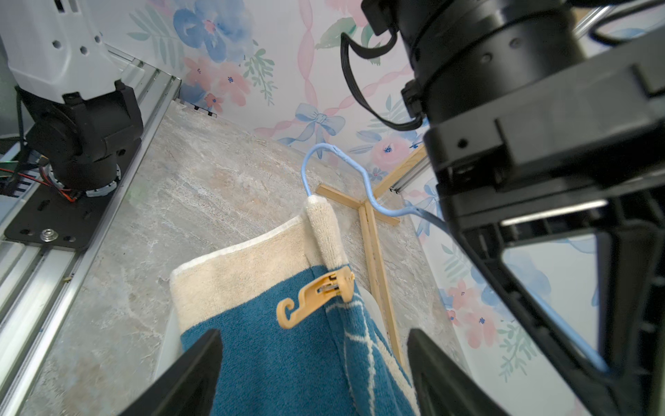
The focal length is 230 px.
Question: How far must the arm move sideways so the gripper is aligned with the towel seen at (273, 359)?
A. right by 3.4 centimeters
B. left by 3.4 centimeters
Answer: B.

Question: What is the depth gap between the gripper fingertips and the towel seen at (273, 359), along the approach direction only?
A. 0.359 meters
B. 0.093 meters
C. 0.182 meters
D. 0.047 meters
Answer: D.

